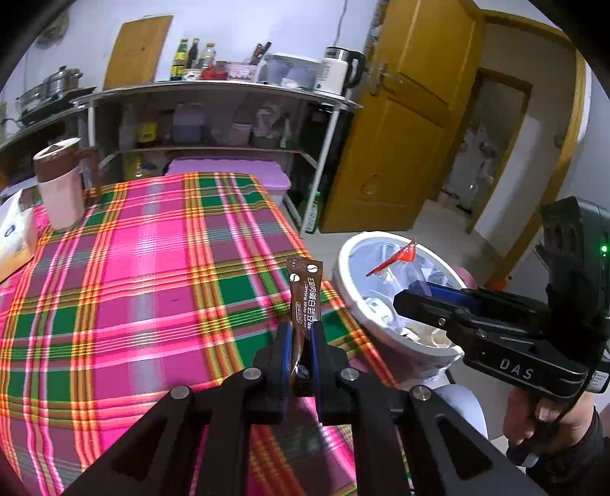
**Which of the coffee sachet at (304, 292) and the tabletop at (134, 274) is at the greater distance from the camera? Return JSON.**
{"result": "tabletop"}

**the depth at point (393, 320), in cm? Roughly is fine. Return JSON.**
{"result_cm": 34}

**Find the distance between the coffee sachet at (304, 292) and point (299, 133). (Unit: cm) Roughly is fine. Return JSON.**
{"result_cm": 129}

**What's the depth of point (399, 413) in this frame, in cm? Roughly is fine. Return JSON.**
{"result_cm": 6}

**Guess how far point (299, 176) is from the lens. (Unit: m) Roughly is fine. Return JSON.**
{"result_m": 1.28}

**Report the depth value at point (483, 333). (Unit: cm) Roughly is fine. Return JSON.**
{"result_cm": 9}

